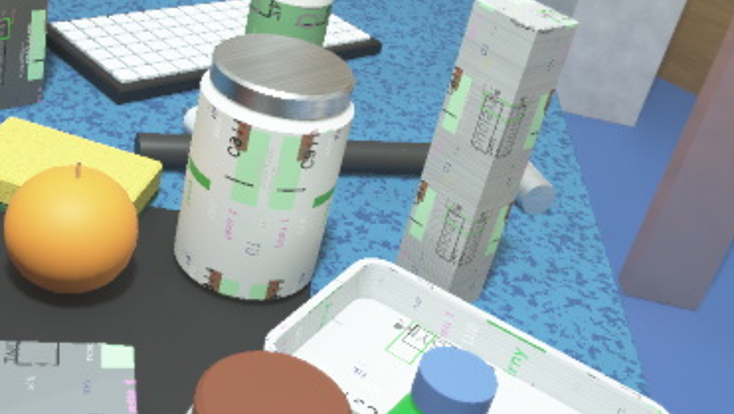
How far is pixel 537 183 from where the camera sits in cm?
73.6

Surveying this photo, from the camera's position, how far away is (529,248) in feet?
2.311

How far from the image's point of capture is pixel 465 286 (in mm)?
612

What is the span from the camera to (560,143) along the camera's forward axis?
86.8 cm

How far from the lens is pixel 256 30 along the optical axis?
2.300ft

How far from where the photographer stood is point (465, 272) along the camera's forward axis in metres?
0.602
